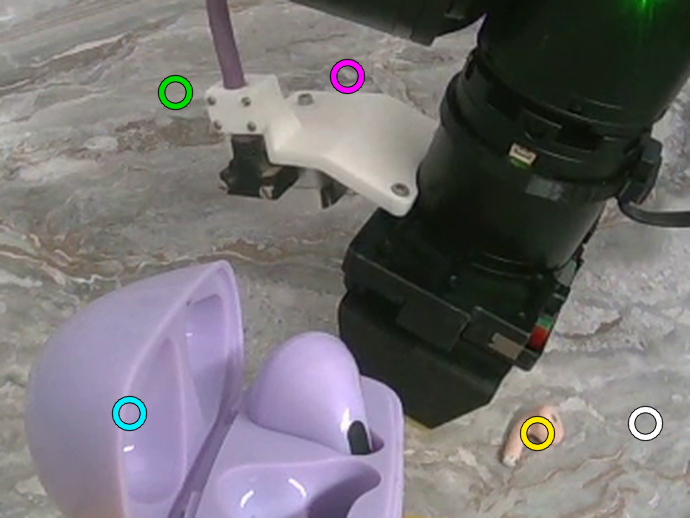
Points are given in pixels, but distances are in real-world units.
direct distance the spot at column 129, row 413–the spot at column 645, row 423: 0.326 m.
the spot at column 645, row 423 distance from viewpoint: 0.353 m.
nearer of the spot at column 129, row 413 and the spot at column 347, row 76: The spot at column 129, row 413.
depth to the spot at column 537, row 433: 0.330 m.
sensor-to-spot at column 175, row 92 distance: 0.455 m.
